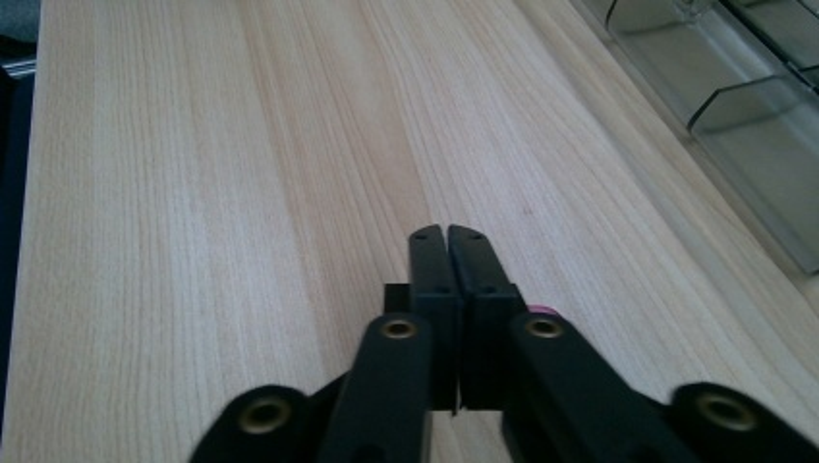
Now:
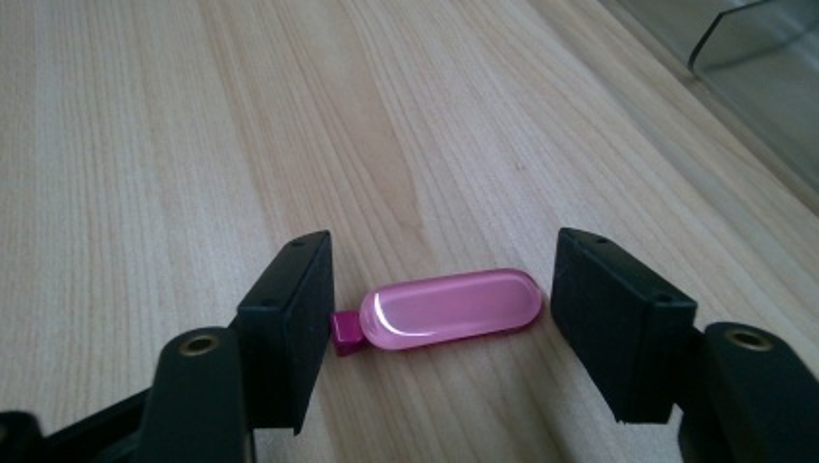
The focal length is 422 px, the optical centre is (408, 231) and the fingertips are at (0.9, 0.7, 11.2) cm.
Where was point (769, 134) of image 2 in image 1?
[753, 198]
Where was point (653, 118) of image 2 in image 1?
[651, 174]
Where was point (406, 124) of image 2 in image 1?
[428, 162]
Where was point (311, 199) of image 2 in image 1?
[339, 226]
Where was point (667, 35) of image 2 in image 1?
[670, 97]
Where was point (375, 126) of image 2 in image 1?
[400, 162]
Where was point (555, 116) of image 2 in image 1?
[563, 165]
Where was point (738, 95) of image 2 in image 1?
[729, 160]
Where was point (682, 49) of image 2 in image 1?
[683, 112]
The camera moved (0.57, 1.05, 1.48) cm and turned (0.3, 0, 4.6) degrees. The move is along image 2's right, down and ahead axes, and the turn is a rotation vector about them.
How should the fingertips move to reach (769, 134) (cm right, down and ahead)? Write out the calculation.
Match in image 1: (753, 198)
Lens distortion: small
With the camera's turn undone = (753, 198) rotated by (-0.3, 0, -4.6) degrees = (749, 173)
Shift in y = 173 - 134 = 39 px
Pixels from centre = 173 - 231 = -58 px
Depth = (focal length * move down - pixels from centre * move ahead) / shift = (422 * 1.05 - (-58) * 1.48) / 39 = (443.1 - (-85.84)) / 39 = 528.94 / 39 = 13.6 cm
Right of the camera: about 11.8 cm
Down from the camera: about -3.2 cm
From the fingertips = (right, down, depth) - fingertips = (11.8, -3.2, 13.6) - (0.9, 0.7, 11.2) = (10.9, -3.9, 2.4) cm
Would closing now pinch that exact spot? no
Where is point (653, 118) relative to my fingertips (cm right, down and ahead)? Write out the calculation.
Match in image 1: (651, 174)
Lens distortion: small
With the camera's turn undone = (651, 174) rotated by (-0.3, 0, -4.6) degrees = (646, 157)
Shift in y = 157 - 118 = 39 px
Pixels from centre = 157 - 231 = -74 px
Depth = (focal length * move down - pixels from centre * move ahead) / shift = (422 * 1.05 - (-74) * 1.48) / 39 = (443.1 - (-109.52)) / 39 = 552.62 / 39 = 14.2 cm
Right of the camera = (x - centre x) * depth / focal length = (653 - 408) * 14.2 / 422 = 8.2 cm
Down from the camera = (y - centre y) * depth / focal length = (118 - 231) * 14.2 / 422 = -3.8 cm
From the fingertips = (right, down, depth) - fingertips = (8.2, -3.8, 14.2) - (0.9, 0.7, 11.2) = (7.3, -4.5, 3.0) cm
Would closing now pinch that exact spot? no
